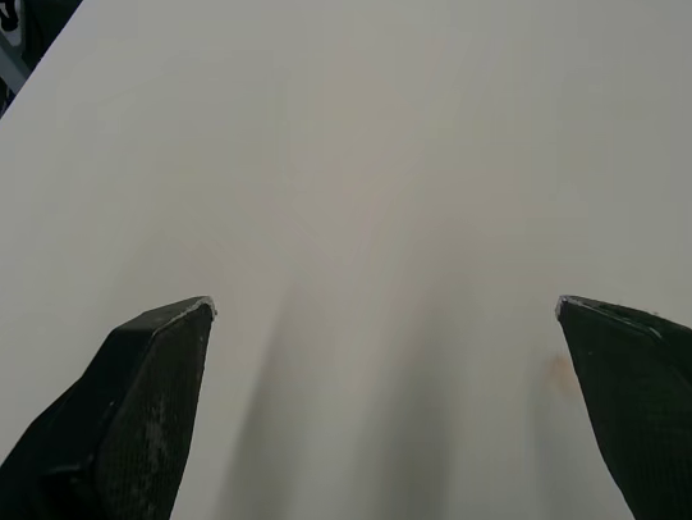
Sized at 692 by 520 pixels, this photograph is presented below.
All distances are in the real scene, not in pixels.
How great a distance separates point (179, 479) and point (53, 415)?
0.028 metres

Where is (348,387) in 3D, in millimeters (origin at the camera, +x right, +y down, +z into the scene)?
(1, 36, 144)

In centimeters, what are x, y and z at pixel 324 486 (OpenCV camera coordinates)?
(-0.6, 5.9, 13.1)

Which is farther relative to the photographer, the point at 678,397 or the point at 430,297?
the point at 430,297

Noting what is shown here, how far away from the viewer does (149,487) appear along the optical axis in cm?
6.7

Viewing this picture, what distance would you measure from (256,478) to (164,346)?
0.073m

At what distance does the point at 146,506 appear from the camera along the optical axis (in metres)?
0.066

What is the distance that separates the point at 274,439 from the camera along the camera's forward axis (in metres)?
0.137

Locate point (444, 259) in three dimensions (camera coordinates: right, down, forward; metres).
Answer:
(0.031, 0.000, 0.160)

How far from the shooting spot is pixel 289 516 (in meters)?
0.128

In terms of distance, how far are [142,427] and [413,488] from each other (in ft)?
0.282

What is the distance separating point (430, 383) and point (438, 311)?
2.2 cm

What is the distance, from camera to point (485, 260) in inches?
6.26

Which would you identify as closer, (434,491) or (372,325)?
(434,491)

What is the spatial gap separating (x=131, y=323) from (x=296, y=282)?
0.272ft

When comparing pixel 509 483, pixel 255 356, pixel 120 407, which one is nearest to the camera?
pixel 120 407

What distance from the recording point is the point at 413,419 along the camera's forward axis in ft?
0.453

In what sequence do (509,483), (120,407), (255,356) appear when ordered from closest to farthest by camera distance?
(120,407) → (509,483) → (255,356)

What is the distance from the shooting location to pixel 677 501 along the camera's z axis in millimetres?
67

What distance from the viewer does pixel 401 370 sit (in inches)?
5.70

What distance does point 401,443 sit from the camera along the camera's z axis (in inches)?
5.33

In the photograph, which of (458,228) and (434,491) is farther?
(458,228)
